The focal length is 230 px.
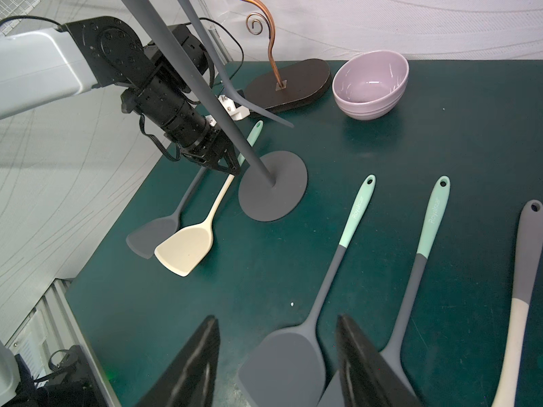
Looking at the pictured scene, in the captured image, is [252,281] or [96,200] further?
[96,200]

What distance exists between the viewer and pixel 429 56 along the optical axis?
1.429 ft

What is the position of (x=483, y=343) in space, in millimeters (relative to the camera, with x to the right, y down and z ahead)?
(218, 135, 236)

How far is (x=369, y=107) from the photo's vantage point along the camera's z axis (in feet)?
1.168

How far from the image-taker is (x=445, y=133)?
13.68 inches

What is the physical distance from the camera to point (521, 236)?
0.254m

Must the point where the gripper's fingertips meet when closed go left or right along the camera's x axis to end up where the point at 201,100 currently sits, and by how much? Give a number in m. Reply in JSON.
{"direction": "left", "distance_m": 0.084}

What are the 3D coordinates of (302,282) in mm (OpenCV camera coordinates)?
(46, 106, 334)

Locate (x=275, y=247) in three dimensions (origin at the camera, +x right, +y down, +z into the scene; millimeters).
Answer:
(7, 66, 376)

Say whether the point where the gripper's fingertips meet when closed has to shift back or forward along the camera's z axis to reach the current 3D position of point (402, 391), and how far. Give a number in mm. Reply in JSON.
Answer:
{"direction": "back", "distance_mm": 35}

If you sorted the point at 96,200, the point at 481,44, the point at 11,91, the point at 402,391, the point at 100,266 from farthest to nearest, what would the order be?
the point at 96,200 > the point at 100,266 > the point at 481,44 > the point at 11,91 > the point at 402,391

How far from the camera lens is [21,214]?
19.02 inches

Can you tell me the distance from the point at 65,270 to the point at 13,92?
0.528m

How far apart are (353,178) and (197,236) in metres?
0.295

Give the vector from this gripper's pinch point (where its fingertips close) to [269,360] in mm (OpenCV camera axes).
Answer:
(-4, 126, 181)

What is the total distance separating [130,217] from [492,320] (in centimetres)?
66.7

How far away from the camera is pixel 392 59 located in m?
0.388

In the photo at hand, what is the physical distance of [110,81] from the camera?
0.828 ft

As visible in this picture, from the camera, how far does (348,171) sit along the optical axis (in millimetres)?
385

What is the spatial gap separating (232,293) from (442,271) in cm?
28.8

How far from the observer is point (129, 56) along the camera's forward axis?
256mm

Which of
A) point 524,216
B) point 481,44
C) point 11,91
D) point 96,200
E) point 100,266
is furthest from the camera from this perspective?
point 96,200

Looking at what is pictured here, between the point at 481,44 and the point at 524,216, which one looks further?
the point at 481,44

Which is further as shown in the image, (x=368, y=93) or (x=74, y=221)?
(x=74, y=221)

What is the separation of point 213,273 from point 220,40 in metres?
0.630

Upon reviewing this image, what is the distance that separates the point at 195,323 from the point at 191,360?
34.2 cm

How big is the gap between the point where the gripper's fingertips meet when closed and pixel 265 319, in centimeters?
25.9
